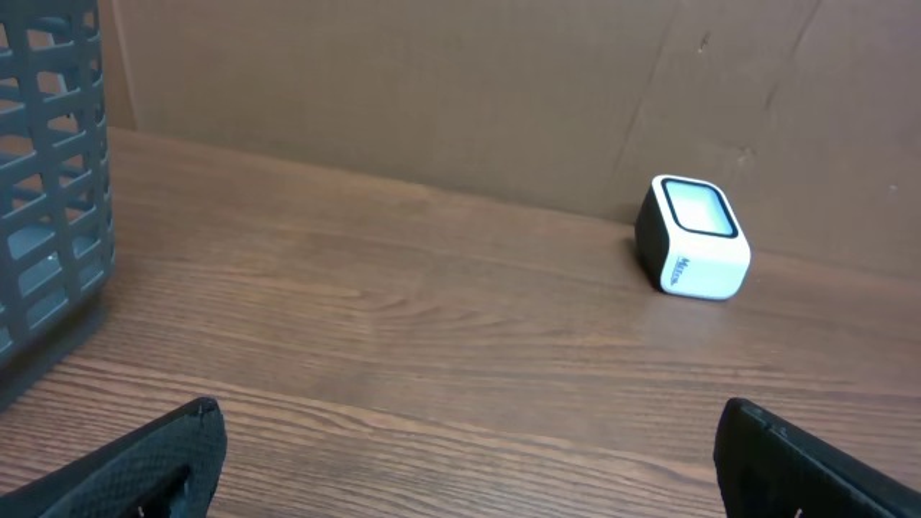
Query: Compute the distance along the gripper's forward axis from the finger tips to the grey basket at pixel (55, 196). I need it in m. A rough figure will do. Digits only.
Result: 0.16
Query: Camera view: the grey basket left or right of the gripper?
Result: left
